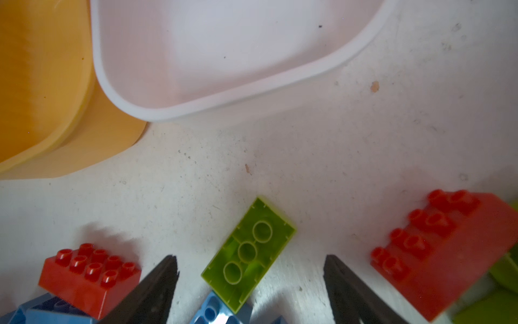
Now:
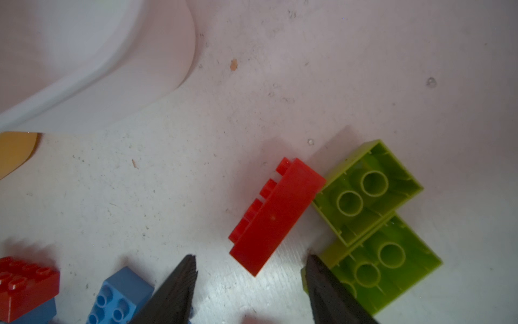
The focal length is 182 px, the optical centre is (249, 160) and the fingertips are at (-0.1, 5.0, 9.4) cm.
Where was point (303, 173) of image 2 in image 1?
[500, 212]
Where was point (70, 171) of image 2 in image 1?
[173, 166]
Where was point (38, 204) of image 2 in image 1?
[131, 194]
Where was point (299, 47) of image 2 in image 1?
[454, 78]
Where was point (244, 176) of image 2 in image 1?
[378, 201]
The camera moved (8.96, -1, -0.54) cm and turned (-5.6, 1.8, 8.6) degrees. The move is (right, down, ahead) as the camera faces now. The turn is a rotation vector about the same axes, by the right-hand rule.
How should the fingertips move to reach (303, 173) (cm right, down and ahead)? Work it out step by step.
Match in image 1: (500, 212)
Lens distortion: small
Without the rotation = (500, 212) rotated by (5.6, -1.8, -8.6) degrees = (484, 156)
Parallax in x = 484 - 303 = 181 px
Pixels from centre = 484 - 249 = 235 px
Depth = (focal length * move right - pixels from centre * move ahead) / parallax = (182 * 8.96 - 235 * (-0.54)) / 181 = (1630.72 - (-126.9)) / 181 = 1757.62 / 181 = 9.7 cm
Right of the camera = (x - centre x) * depth / focal length = (303 - 249) * 9.7 / 182 = 2.9 cm
Down from the camera = (y - centre y) * depth / focal length = (173 - 160) * 9.7 / 182 = 0.7 cm
From the fingertips = (right, down, depth) - fingertips = (2.9, 0.7, 9.7) - (-0.1, 5.0, 9.4) = (3.0, -4.3, 0.3) cm
Between the fingers? no
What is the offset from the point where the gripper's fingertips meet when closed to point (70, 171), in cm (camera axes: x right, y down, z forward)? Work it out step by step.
Match in image 1: (173, 166)
Lens distortion: small
Without the rotation = (173, 166) rotated by (5.6, -1.8, -8.6) degrees = (167, 160)
Parallax in x = 167 - 70 = 97 px
Pixels from centre = 167 - 249 = -82 px
Depth = (focal length * move right - pixels from centre * move ahead) / parallax = (182 * 8.96 - (-82) * (-0.54)) / 97 = (1630.72 - 44.28) / 97 = 1586.44 / 97 = 16.4 cm
Right of the camera = (x - centre x) * depth / focal length = (70 - 249) * 16.4 / 182 = -16.1 cm
Down from the camera = (y - centre y) * depth / focal length = (171 - 160) * 16.4 / 182 = 1.0 cm
From the fingertips = (right, down, depth) - fingertips = (-16.1, 1.0, 16.4) - (-0.1, 5.0, 9.4) = (-16.0, -4.0, 7.0) cm
Between the fingers? no
